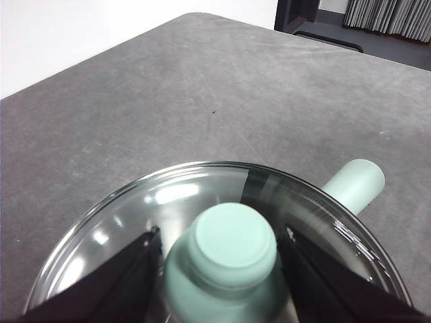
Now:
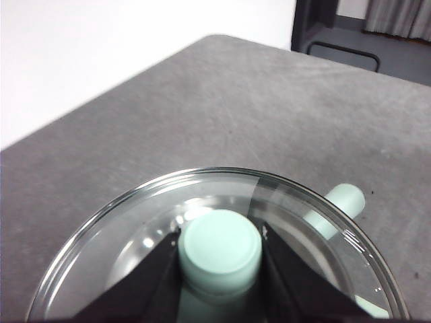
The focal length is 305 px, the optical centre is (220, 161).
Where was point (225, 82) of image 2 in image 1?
[208, 60]
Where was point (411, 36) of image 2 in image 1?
[389, 31]
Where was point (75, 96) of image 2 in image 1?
[33, 70]
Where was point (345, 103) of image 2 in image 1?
[338, 84]
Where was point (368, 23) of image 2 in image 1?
[348, 19]
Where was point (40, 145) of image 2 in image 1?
out of view
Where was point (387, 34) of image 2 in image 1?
[366, 29]
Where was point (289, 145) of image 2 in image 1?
[280, 126]
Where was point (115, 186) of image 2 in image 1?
[77, 170]
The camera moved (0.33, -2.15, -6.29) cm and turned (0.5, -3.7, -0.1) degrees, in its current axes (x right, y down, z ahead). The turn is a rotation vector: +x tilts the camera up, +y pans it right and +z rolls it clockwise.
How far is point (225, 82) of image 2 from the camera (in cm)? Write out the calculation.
Same point in image 1: (208, 60)
Lens distortion: small
With the camera's turn undone = (208, 60) rotated by (-0.5, 3.7, 0.1) degrees = (228, 63)
Shift in y = 63 - 82 = -19 px
Pixels from centre = 63 - 161 = -98 px
Depth = (focal length × move down - pixels from centre × move ahead) / shift = (305 × (-2.15) - (-98) × (-6.29)) / (-19) = (-655.75 - 616.42) / (-19) = -1272.17 / (-19) = 67.0 cm
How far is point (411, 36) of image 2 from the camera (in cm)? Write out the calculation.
Same point in image 1: (389, 31)
Lens distortion: small
With the camera's turn undone = (389, 31) rotated by (-0.5, 3.7, 0.1) degrees = (415, 29)
Shift in y = 29 - 36 = -7 px, too small to triangulate
Depth by eye ≈ 275.4 cm
